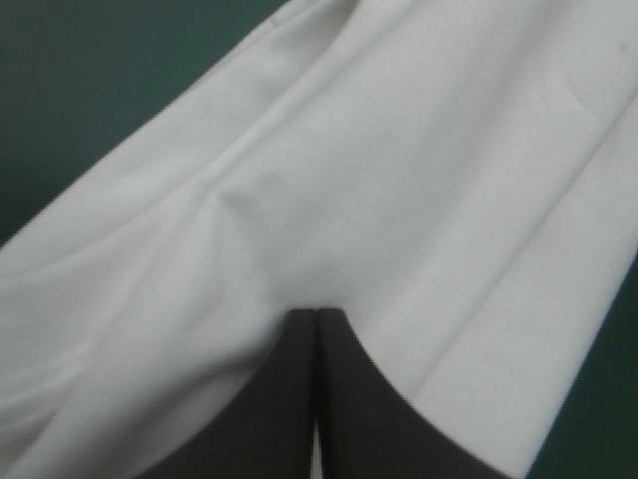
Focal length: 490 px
pixel (125, 392) distance from the T-shirt at (379, 179) ... 8 centimeters
sensor-to-pixel (486, 180) distance ... 15 centimeters
estimated depth of the T-shirt at (379, 179) ... 13 centimeters
pixel (443, 276) camera depth ... 14 centimeters
measured depth of pixel (125, 392) ... 10 centimeters
pixel (384, 307) depth ... 13 centimeters
pixel (375, 79) depth value ... 13 centimeters
pixel (258, 90) depth ... 12 centimeters
